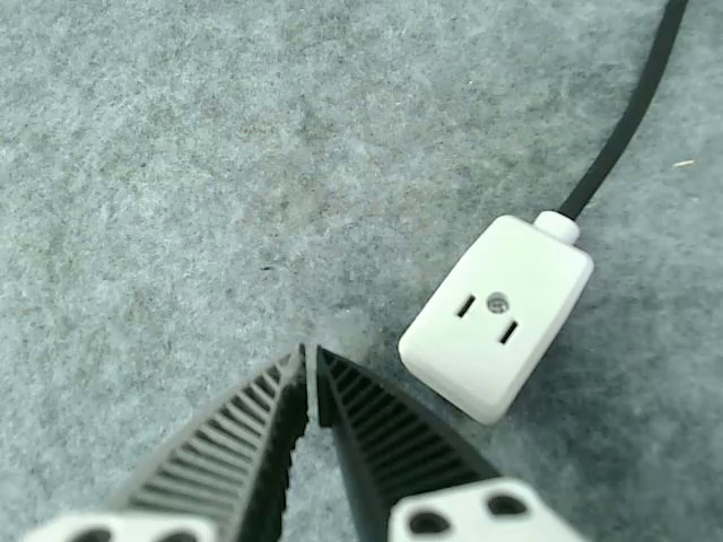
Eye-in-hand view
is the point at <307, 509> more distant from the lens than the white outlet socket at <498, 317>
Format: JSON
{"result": true}
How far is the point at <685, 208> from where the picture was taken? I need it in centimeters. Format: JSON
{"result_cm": 14.2}
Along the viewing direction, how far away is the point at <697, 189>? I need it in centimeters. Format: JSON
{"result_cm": 14.2}
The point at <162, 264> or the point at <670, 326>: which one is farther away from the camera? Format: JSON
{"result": "point at <162, 264>"}
